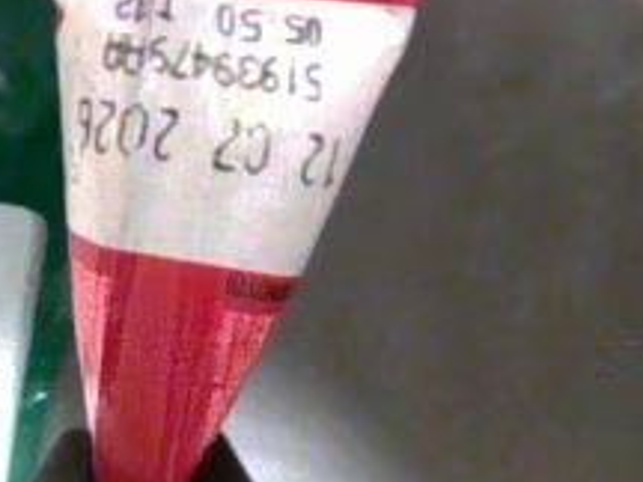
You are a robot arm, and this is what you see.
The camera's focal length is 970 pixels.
estimated depth of the spot at (150,364): 79 millimetres.
the spot at (156,284) depth estimate: 79 millimetres.
farther object (the spot at (251,87) | the spot at (439,206)): The spot at (439,206).
